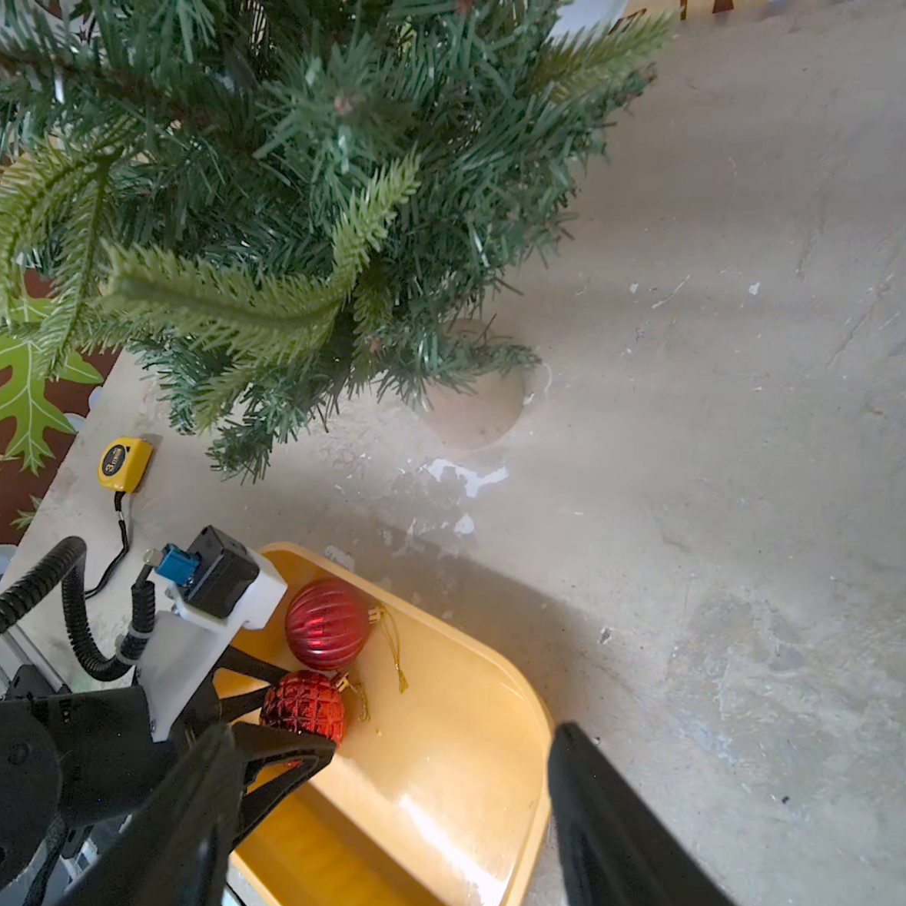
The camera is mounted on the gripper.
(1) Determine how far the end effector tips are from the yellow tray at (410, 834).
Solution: Approx. 27.4 cm
